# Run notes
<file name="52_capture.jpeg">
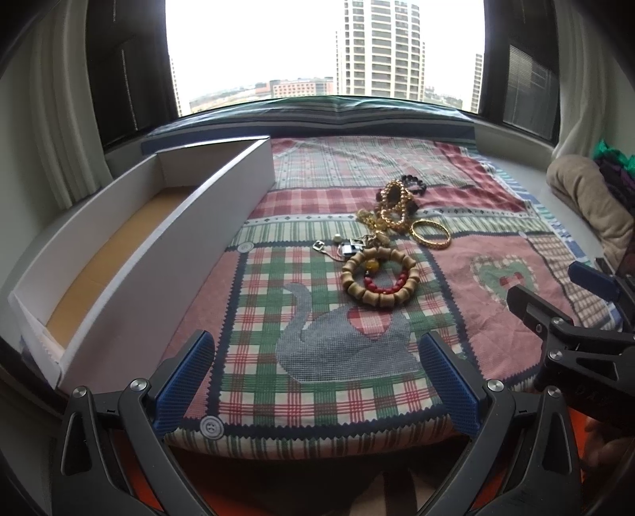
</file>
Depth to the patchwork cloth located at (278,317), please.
24.5 centimetres
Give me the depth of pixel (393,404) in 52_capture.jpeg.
17.2 centimetres
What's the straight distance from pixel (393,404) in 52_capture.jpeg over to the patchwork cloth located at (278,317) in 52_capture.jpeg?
14.0 centimetres
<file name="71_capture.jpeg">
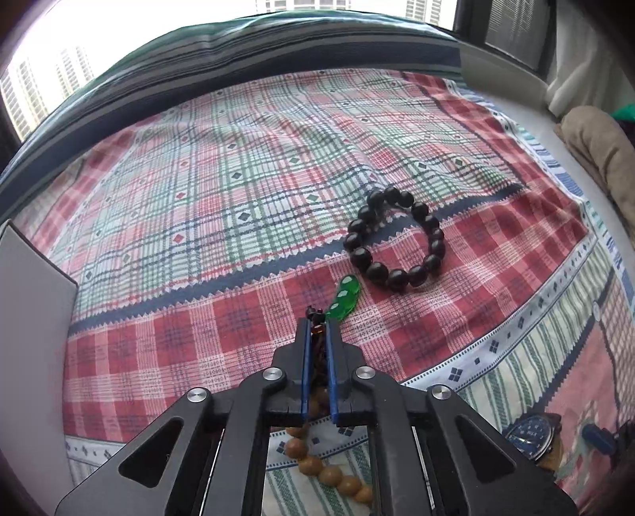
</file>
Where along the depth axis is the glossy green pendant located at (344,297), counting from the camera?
13.6 centimetres
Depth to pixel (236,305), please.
13.7 centimetres
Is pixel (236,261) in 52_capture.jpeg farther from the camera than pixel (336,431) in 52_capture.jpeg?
Yep
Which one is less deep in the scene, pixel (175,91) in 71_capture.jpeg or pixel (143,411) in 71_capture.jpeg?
Pixel (143,411) in 71_capture.jpeg
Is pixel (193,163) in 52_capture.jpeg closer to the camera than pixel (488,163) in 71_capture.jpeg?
Nope
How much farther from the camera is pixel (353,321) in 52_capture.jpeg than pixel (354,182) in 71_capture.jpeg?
5.8 centimetres
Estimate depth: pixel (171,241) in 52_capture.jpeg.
21.5 centimetres
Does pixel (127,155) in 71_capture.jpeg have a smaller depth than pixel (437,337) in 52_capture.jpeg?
Nope
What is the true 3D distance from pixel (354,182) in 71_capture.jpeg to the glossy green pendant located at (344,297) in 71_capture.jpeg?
9.3 centimetres
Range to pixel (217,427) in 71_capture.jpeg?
6.1 centimetres
